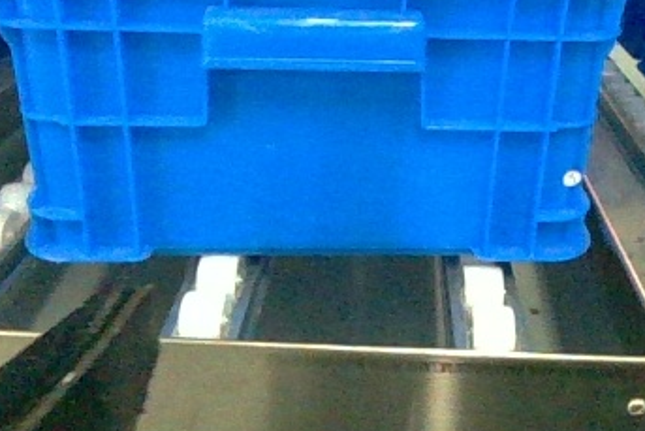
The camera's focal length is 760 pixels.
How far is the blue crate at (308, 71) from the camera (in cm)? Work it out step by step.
Actual size ≈ 29.0 cm
Opposite edges: (16, 73), (601, 70)
Size in pixels = √((601 − 16)² + (73 − 70)²) = 585 px
Distance from the camera = focal length × actual size ÷ size in pixels = 760 × 29.0 ÷ 585 = 37.7 cm
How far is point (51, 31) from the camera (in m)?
0.355
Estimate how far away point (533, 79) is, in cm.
38.0
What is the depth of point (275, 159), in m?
0.391
